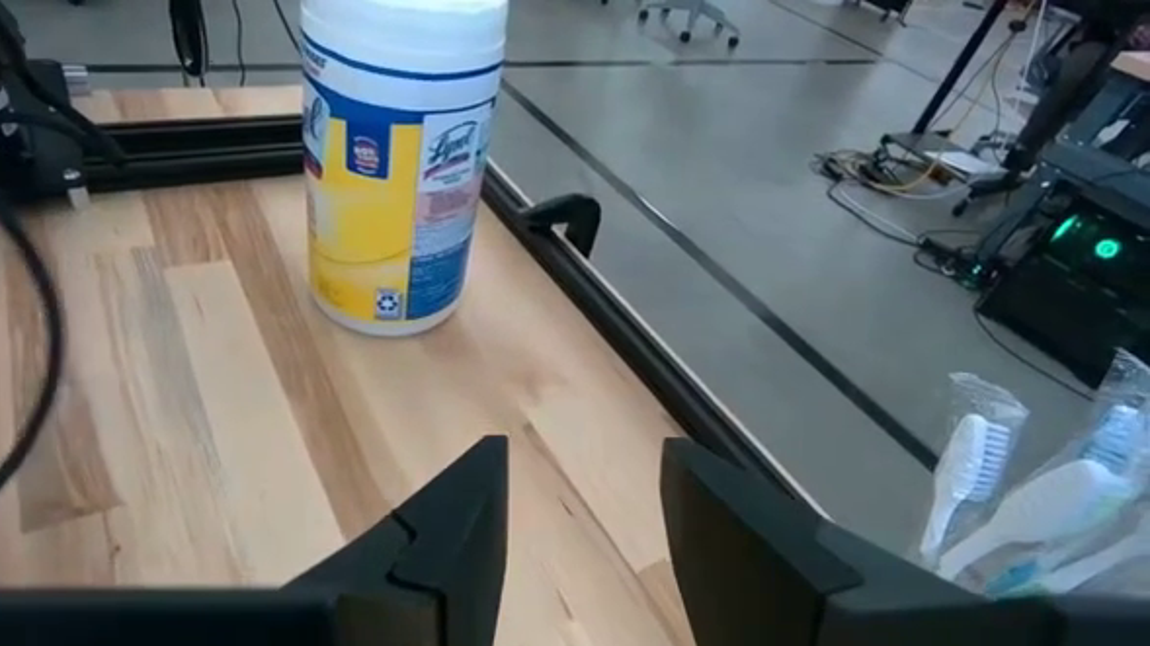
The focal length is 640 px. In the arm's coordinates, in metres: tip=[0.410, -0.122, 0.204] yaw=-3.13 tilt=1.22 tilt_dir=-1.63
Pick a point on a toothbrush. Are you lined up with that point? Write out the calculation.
Toothbrush: at (1074, 496)
Going straight down, the gripper lands: below the image
Error right in the image ~ 0.187 m
Error up in the image ~ 0.057 m
Image right, in the arm's axes = (cos(yaw), sin(yaw)) = (cos(-3.13), sin(-3.13)) = (-1.000, -0.012)
Image up, in the arm's axes = (-sin(yaw), cos(yaw)) = (0.012, -1.000)
Move = error right * image right + error up * image up = 0.187 * (-1.000, -0.012) + 0.057 * (0.012, -1.000) = (-0.186, -0.059) m
Goal = tip + move = (0.410, -0.122) + (-0.186, -0.059) = (0.224, -0.181) m
Length of the move = sqrt((-0.186)**2 + (-0.059)**2) = 0.195 m
Lined up (within 0.02 m)? 0.195 >= 0.02, so no
